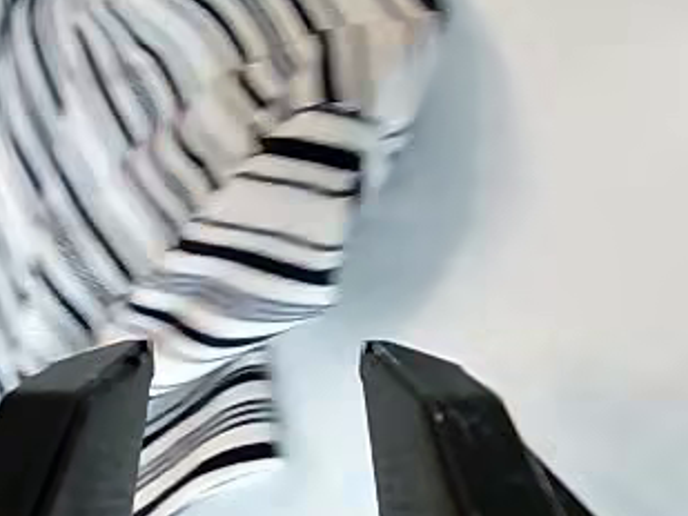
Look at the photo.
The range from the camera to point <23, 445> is 6.3 cm.
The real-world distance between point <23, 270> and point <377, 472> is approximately 16.5 cm.
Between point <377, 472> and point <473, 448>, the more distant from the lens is point <377, 472>.
